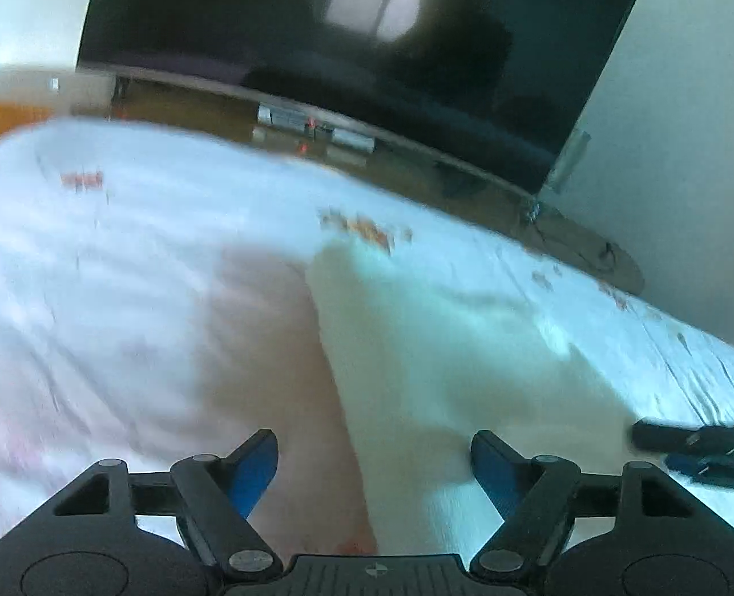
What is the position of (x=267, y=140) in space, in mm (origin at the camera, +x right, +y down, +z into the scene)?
(-217, -346, 872)

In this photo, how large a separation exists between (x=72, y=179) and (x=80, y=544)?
0.34 m

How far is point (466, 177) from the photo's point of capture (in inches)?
38.14

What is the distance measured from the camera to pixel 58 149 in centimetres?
32.0

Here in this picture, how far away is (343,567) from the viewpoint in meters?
0.06

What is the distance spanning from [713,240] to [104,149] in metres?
1.79

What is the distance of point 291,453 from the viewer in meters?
0.18

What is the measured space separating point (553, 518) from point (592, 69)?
3.302ft

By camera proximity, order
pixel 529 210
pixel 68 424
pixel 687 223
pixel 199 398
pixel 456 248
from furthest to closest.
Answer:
pixel 687 223
pixel 529 210
pixel 456 248
pixel 199 398
pixel 68 424

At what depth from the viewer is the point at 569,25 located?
2.331 ft

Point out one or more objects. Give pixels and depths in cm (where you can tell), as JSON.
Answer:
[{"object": "large dark TV", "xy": [354, 27], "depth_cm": 76.4}, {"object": "small white garment", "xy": [451, 352]}, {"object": "low wooden stand", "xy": [196, 114], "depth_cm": 86.5}]

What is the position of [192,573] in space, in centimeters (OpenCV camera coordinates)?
(-2.8, 4.2, 5.2)

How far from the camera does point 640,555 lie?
50mm

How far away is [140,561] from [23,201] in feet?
1.03

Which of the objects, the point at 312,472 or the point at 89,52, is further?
the point at 89,52

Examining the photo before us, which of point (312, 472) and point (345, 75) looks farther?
point (345, 75)

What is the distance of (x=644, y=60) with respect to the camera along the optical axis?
920mm

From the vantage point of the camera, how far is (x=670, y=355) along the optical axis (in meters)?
0.47
